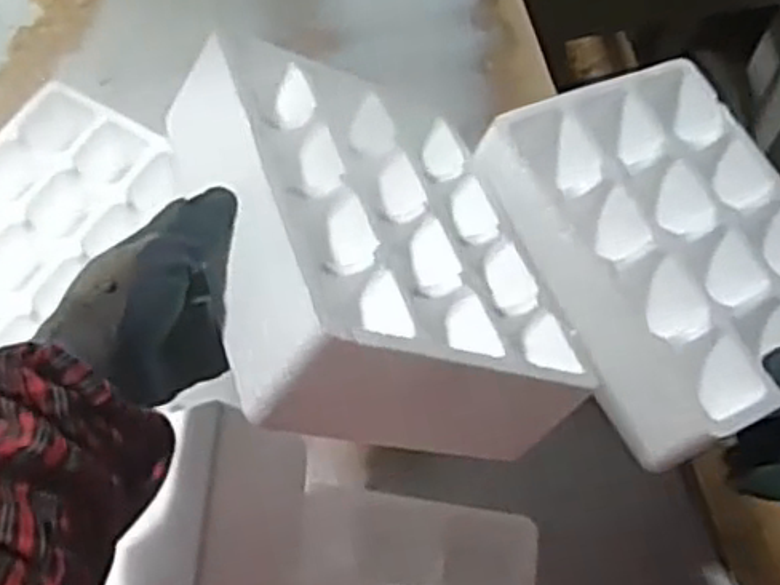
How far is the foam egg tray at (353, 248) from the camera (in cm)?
53.2
